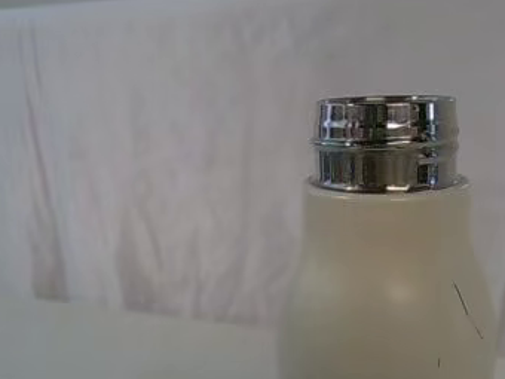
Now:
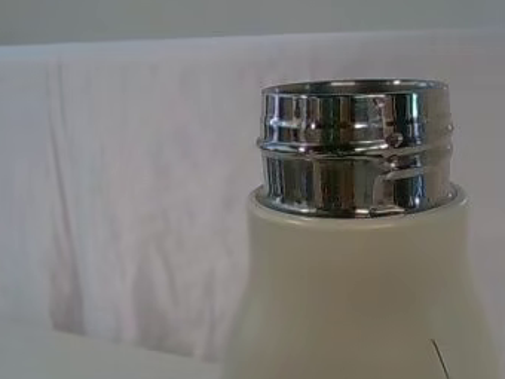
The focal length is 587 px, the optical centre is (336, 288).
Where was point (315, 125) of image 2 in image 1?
moved
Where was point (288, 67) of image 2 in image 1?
[265, 16]
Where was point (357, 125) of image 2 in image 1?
moved
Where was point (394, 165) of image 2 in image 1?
moved
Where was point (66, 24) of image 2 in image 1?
out of view
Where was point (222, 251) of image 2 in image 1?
[205, 210]
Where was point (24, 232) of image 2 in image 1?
[3, 204]
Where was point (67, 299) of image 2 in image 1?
[50, 271]
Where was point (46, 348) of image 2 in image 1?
[31, 316]
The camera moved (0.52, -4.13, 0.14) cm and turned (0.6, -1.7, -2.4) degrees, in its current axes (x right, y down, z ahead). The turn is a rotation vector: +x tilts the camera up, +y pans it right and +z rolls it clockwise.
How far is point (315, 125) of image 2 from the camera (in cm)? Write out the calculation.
Match in image 1: it moved, so can't triangulate
Depth: about 11.1 cm
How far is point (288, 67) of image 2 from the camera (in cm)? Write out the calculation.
Match in image 1: (265, 16)
Lens distortion: small
With the camera's turn undone = (265, 16) rotated by (-0.6, 1.7, 2.4) degrees = (294, 22)
Disparity in y = 22 - 67 = -45 px
Pixels from centre = 22 - 288 = -266 px
Depth = (focal length * move down - pixels from centre * move ahead) / disparity = (587 * (-4.13) - (-266) * 0.14) / (-45) = (-2424.31 - (-37.24)) / (-45) = -2387.07 / (-45) = 53.0 cm
